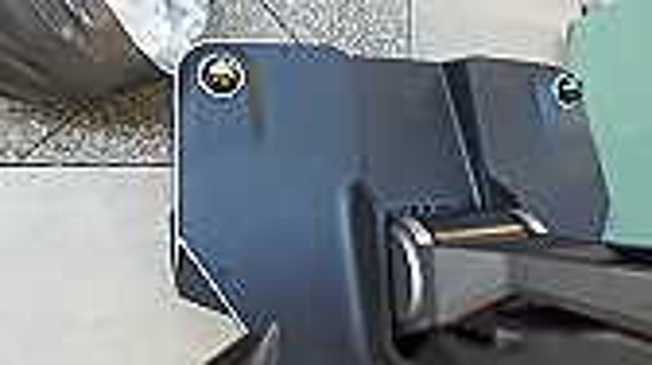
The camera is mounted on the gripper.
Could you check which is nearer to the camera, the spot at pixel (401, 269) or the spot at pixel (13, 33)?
The spot at pixel (401, 269).
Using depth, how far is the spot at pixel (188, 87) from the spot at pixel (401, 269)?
32.0 cm.
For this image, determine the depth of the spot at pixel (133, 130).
68.9 cm.
